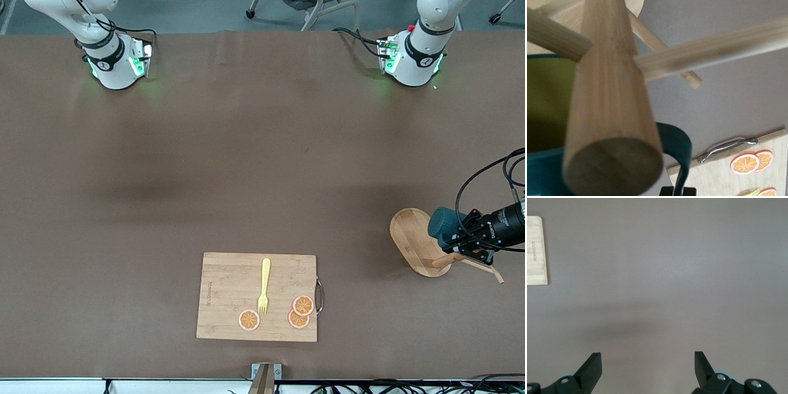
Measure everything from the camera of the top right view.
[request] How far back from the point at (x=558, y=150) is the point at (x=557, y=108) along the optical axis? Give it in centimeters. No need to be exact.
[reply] 6
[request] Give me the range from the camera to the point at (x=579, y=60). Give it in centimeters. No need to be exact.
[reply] 10
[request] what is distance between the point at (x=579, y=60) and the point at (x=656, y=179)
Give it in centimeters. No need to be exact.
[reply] 5
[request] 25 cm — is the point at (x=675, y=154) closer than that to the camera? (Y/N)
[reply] Y
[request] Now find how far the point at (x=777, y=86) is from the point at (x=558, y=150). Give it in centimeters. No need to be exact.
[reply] 42
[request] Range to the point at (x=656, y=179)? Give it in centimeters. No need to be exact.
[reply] 8
